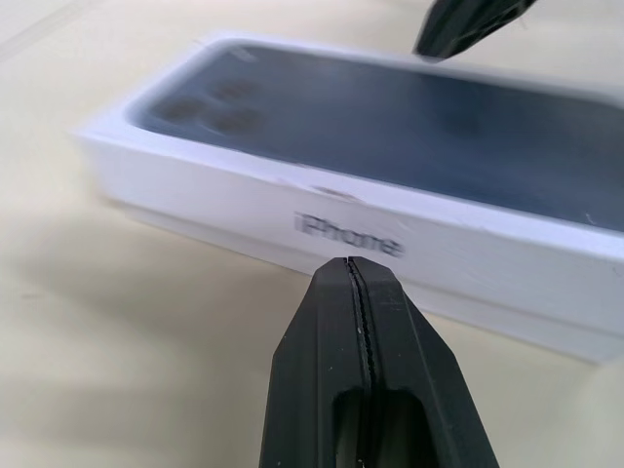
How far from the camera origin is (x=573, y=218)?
0.104m

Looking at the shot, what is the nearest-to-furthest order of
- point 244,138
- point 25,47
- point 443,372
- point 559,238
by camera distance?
point 443,372
point 559,238
point 244,138
point 25,47

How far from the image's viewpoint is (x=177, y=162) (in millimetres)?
107

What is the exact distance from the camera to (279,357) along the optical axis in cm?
6.7

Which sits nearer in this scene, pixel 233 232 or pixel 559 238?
pixel 559 238

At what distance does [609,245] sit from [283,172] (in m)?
0.079

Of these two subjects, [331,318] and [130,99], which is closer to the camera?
[331,318]

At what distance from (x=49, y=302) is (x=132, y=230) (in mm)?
33

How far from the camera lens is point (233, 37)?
16.7 cm

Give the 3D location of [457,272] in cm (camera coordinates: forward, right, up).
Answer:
(10.0, 3.8, -1.0)

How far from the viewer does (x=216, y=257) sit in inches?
5.00

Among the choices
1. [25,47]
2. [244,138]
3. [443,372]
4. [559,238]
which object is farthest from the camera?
[25,47]

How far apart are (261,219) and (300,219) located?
0.013 meters

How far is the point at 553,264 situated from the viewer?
8.9 cm

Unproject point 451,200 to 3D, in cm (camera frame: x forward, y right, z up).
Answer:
(9.4, 3.4, 0.9)

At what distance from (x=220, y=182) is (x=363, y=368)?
6.7cm

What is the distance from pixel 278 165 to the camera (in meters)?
0.102

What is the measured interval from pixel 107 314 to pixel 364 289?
0.086m

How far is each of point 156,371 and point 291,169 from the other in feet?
0.221

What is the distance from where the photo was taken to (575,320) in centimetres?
10.1

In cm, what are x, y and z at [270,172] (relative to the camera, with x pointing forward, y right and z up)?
(10.0, -1.1, 1.7)

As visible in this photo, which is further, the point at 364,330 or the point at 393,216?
the point at 393,216

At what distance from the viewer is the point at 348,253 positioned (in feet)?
0.349
